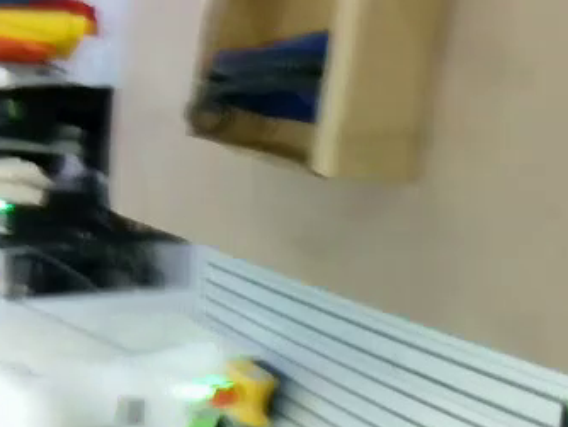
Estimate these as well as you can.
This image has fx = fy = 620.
Distance between the spot at pixel column 159, row 307 and the spot at pixel column 453, row 325 please
(A) 97.4 centimetres
(B) 196.5 centimetres
Answer:
(B)
What's the front-to-back distance from the spot at pixel column 361, row 7 to the spot at pixel column 400, row 279, relative to the camera?
(A) 5.8 centimetres
(B) 8.3 centimetres
Answer:
(B)
Depth to the spot at pixel column 426, row 60, please.
(A) 31.3 centimetres
(B) 21.1 centimetres
(C) 46.6 centimetres
Answer:
(C)
How far from the camera would you say the spot at pixel column 159, row 307 is?
(A) 851.7 centimetres
(B) 120.0 centimetres
(C) 443.2 centimetres
(D) 230.7 centimetres
Answer:
(D)
What's the range from the camera to the spot at pixel column 306, row 92?
(A) 26.2 centimetres
(B) 14.1 centimetres
(C) 48.7 centimetres
Answer:
(C)
What is the distance between the camera and the spot at pixel column 453, row 325?
(A) 94.8 centimetres
(B) 22.0 centimetres
(C) 45.7 centimetres
Answer:
(C)
Depth of the spot at pixel column 516, row 43 from the viewer?
(A) 40.8 centimetres
(B) 19.7 centimetres
Answer:
(A)
